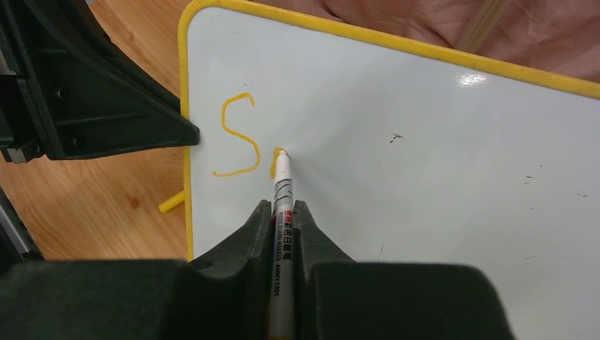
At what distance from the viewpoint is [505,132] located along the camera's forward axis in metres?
0.150

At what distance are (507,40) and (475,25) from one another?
3.8 cm

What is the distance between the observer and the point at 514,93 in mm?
141

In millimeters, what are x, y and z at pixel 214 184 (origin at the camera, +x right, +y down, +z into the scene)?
(-61, 12, 225)

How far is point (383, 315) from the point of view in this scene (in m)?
0.032

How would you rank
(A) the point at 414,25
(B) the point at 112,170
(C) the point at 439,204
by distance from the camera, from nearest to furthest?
(C) the point at 439,204
(A) the point at 414,25
(B) the point at 112,170

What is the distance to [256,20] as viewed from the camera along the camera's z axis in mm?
159

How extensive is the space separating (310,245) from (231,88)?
4.88 inches

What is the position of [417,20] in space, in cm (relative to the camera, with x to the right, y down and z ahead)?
(13.5, -16.5, 33.7)

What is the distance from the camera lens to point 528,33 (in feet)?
0.936

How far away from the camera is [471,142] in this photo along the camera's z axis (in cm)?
15.7

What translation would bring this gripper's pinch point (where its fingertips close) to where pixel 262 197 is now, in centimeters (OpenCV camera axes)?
(-1.9, 0.1, 6.9)

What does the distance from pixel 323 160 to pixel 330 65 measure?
0.057m

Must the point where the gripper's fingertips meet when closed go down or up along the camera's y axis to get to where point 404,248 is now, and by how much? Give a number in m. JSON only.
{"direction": "down", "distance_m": 0.035}

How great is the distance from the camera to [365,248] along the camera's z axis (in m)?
0.214

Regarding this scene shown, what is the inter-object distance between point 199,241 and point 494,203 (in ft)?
0.732

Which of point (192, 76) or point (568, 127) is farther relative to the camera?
point (192, 76)

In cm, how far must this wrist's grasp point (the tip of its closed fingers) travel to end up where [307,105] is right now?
6.2

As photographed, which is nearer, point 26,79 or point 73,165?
point 26,79

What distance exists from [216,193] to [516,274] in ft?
0.681

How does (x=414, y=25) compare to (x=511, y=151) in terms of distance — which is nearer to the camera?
(x=511, y=151)

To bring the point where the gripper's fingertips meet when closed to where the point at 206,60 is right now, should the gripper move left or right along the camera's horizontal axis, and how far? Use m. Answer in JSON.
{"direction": "left", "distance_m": 0.047}

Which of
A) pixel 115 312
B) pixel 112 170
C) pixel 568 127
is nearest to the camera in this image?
pixel 115 312

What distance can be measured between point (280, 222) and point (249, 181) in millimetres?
97

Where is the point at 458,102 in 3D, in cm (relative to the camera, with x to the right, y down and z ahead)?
(8.0, -3.3, 15.0)

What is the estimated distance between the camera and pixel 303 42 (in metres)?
0.157

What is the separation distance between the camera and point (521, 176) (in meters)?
0.158
